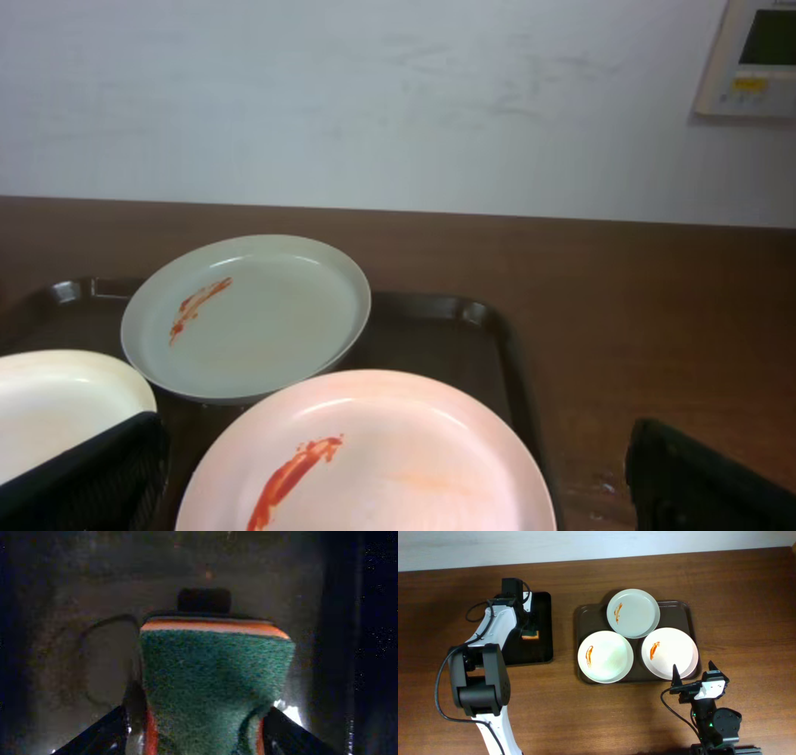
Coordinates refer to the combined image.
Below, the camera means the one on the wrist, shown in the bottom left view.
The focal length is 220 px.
[request] please estimate depth for the spot at 324,700
In inches, please. Number only.
[reply] 4.3
[request] please estimate depth for the spot at 3,672
In inches, please. Number only.
[reply] 4.0
[request] please estimate depth for the sponge at 215,667
In inches, please. Number only.
[reply] 3.1
[request] please estimate depth for the spot at 328,560
In inches, please. Number only.
[reply] 4.0
[request] please estimate depth for the spot at 132,728
In inches, please. Number only.
[reply] 4.2
[request] please estimate depth for the spot at 315,666
In inches, please. Number only.
[reply] 4.2
[request] Depth to the spot at 329,715, please. In inches, please. Number only.
[reply] 4.4
[request] So how far away from us is the spot at 123,687 in this picture, in inches? Number only.
[reply] 4.2
